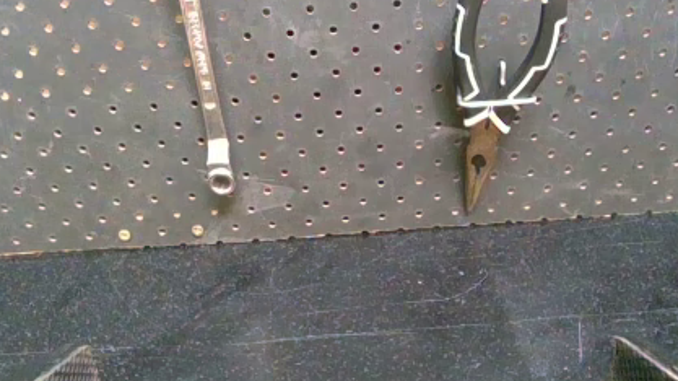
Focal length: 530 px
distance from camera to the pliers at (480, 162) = 34.9 centimeters
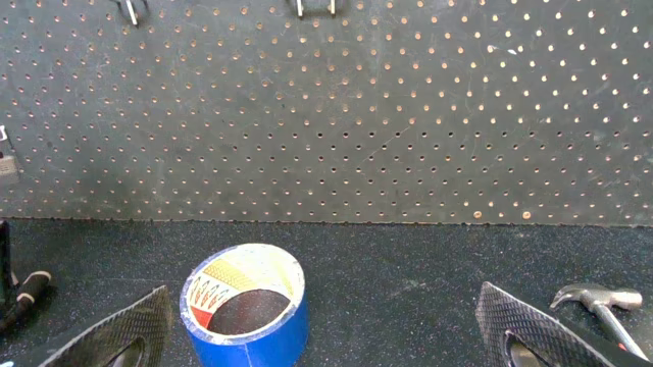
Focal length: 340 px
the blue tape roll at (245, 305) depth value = 28.7 centimeters
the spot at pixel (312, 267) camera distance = 32.2 centimeters
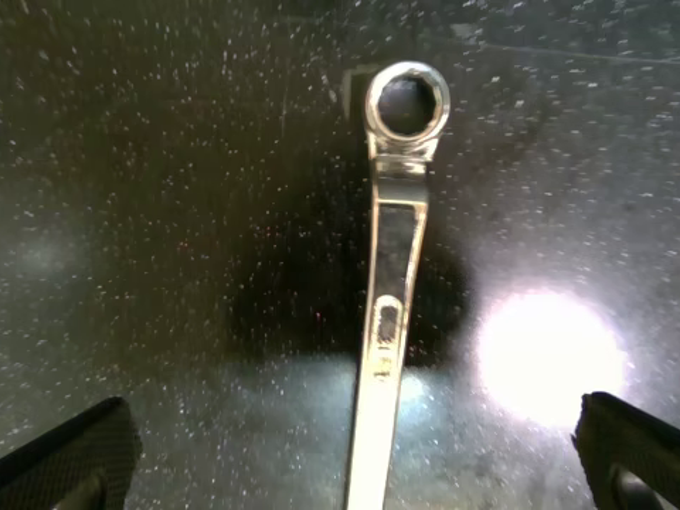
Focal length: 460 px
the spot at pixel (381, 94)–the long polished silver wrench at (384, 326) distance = 6.4 centimeters
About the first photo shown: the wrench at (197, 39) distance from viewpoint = 30.7 centimeters
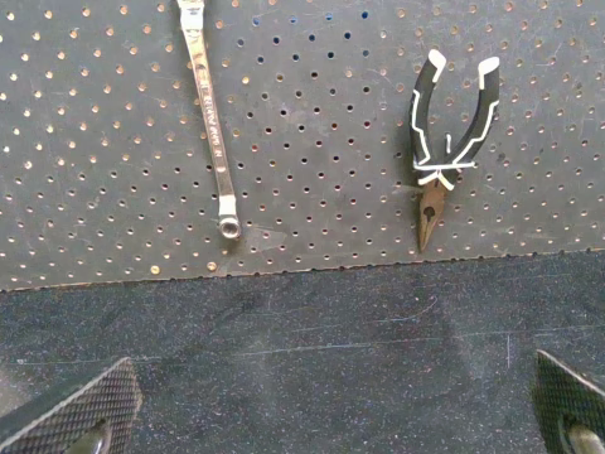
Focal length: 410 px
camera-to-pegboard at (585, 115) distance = 31.5 centimeters
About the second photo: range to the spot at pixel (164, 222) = 39.5 centimeters
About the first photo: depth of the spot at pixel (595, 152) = 35.8 centimeters
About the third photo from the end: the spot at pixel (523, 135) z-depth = 32.0 centimeters
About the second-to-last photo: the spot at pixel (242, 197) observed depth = 13.4 centimeters
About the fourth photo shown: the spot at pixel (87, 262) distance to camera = 37.8 centimeters
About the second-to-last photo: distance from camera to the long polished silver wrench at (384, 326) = 12.9 centimeters
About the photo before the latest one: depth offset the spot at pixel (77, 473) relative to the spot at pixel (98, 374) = -6.2 centimeters
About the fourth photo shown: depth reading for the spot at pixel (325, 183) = 34.3 centimeters
